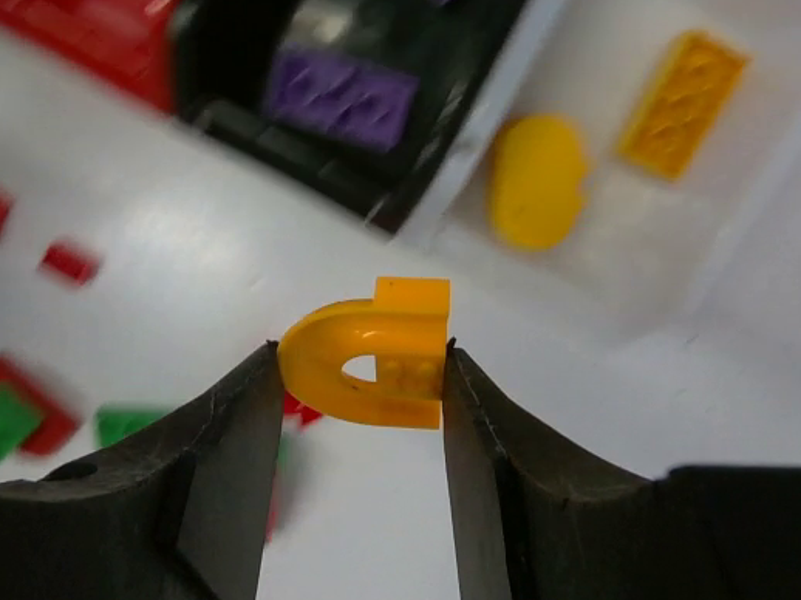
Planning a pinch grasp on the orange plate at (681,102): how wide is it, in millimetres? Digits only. 35
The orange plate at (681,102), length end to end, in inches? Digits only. 2.6
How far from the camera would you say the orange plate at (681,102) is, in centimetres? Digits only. 28.7
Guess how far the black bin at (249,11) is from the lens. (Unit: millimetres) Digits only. 266
